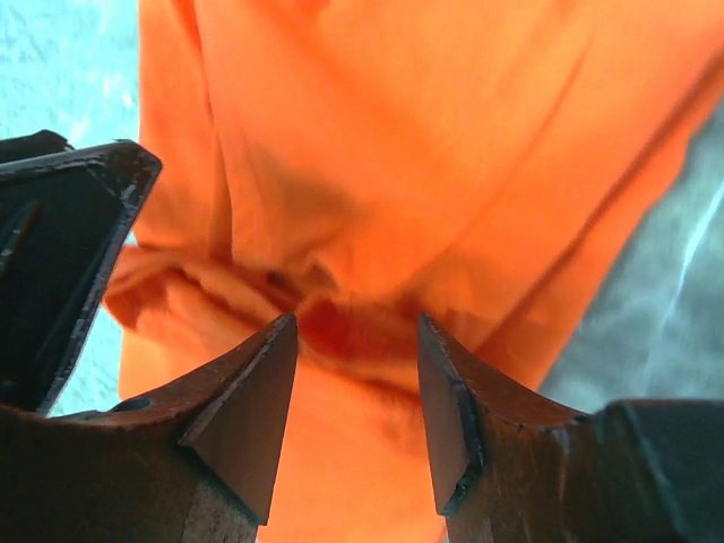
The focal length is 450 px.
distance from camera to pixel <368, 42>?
Its depth is about 14.0cm.
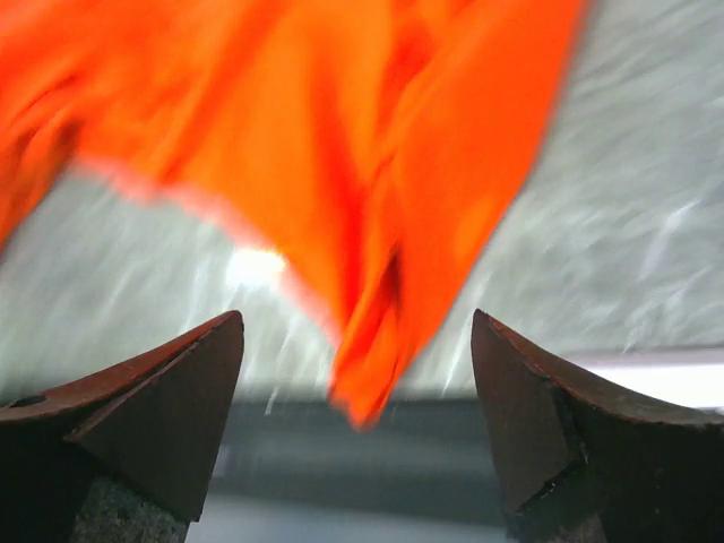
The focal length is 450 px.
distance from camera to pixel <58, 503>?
Its depth is about 6.5cm.
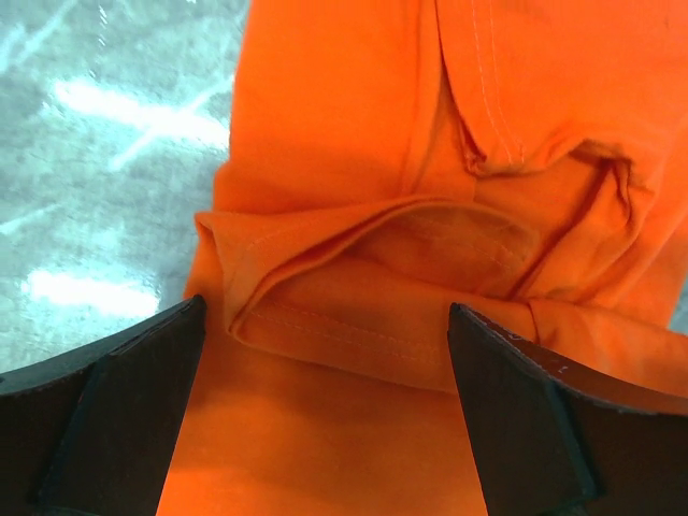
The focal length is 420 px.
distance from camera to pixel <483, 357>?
Its depth is about 11.2cm.
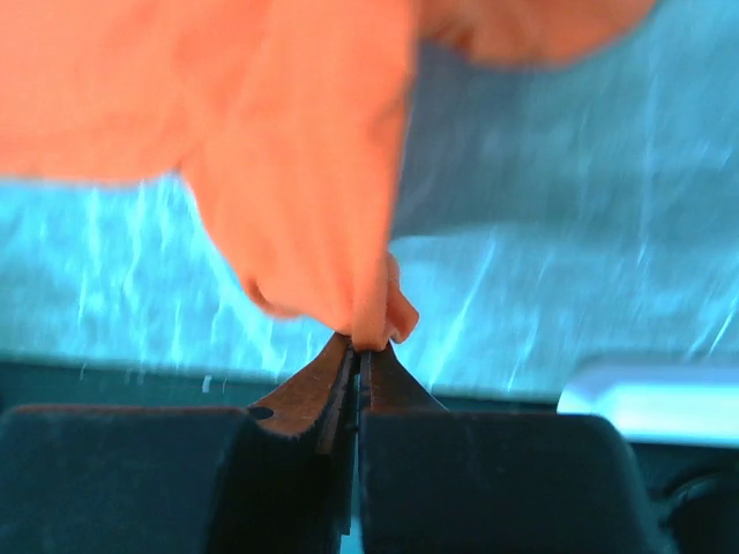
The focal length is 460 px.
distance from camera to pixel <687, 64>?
Its depth is about 15.3cm.
